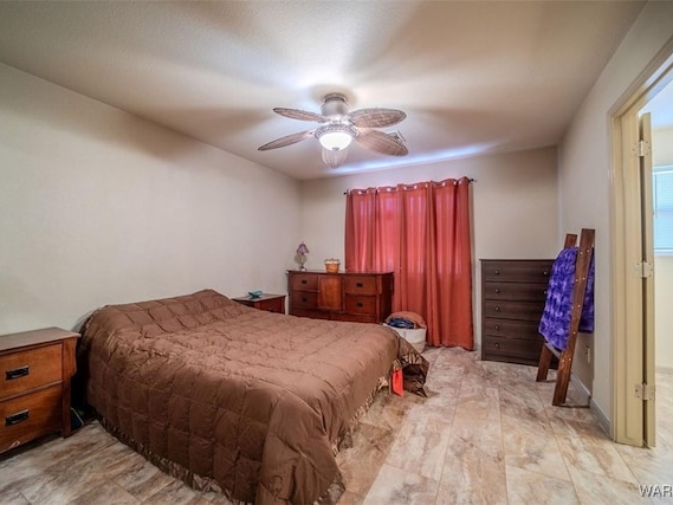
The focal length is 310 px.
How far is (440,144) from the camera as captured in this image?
3.61 metres

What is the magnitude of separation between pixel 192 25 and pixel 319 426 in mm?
2236

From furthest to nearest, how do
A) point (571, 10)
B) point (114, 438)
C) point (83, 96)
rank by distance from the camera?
1. point (83, 96)
2. point (114, 438)
3. point (571, 10)

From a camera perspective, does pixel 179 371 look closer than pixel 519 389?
Yes

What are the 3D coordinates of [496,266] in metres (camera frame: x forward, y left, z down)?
(3.54, -1.79, 0.16)

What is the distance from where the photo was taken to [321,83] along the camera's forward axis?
2.27 m

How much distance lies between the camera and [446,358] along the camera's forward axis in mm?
3610

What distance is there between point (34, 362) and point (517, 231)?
4690mm

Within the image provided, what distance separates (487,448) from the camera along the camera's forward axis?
6.42 feet

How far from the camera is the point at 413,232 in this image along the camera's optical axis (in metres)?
4.32

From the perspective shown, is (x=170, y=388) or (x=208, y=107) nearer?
(x=170, y=388)

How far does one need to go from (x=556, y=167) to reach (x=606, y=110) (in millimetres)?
1739

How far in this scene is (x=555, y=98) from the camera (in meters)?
2.60

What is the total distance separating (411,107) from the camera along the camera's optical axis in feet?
8.80

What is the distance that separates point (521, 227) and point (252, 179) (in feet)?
11.4

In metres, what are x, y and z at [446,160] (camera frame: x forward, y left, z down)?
(4.20, -1.47, -1.24)

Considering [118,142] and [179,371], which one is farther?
[118,142]

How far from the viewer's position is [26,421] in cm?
183

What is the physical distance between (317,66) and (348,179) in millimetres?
2792

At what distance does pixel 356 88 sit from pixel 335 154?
0.54m

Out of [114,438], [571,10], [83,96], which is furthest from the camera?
[83,96]

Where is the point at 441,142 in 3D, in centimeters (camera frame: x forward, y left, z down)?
(353, -118, -124)

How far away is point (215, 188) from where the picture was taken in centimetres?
359
